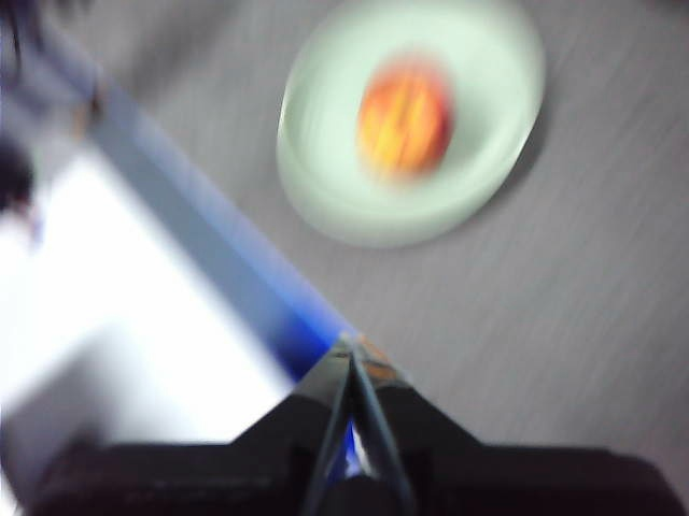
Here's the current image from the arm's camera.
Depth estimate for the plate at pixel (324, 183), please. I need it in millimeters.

around 401 mm

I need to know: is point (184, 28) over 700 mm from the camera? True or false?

false

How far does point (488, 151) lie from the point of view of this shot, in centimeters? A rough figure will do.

around 37 cm

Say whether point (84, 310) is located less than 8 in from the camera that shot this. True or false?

false

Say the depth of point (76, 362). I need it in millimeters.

around 394 mm

